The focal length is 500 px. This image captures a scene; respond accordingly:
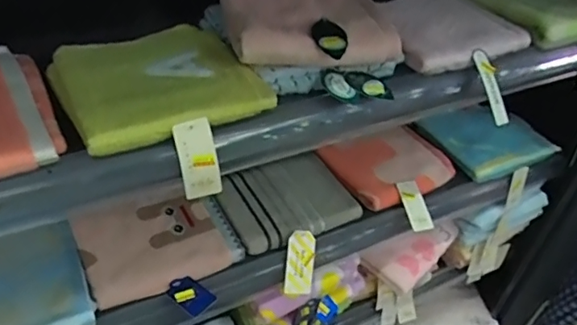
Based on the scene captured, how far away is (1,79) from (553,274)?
4.038 feet

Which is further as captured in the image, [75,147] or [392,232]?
[392,232]

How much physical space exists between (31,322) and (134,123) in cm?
27.8

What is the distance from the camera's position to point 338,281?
789mm

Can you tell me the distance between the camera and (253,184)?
2.516 ft

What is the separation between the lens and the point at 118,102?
18.49 inches

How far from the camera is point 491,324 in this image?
4.040ft

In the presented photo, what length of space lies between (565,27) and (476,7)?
0.377 ft

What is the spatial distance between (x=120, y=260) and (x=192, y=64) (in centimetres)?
27.2

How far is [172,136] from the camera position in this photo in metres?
0.459

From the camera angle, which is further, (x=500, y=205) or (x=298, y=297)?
(x=500, y=205)

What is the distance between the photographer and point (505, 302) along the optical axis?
125.8 centimetres

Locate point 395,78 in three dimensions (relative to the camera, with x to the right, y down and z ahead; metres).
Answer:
(0.127, -0.100, 0.602)

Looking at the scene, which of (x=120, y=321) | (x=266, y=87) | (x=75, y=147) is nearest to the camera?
(x=75, y=147)

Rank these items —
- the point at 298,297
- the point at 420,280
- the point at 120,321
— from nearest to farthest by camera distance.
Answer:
1. the point at 120,321
2. the point at 298,297
3. the point at 420,280

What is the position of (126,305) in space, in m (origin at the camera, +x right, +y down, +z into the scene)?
(-0.196, 0.172, 0.604)

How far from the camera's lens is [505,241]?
1.067 m

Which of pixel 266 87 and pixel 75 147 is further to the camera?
pixel 266 87

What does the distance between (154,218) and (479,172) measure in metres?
0.541

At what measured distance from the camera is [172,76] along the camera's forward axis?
20.37 inches

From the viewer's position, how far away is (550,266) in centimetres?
120.9

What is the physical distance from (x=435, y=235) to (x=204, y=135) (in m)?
0.598

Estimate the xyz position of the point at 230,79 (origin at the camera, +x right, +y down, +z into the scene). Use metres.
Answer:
(-0.059, -0.085, 0.518)
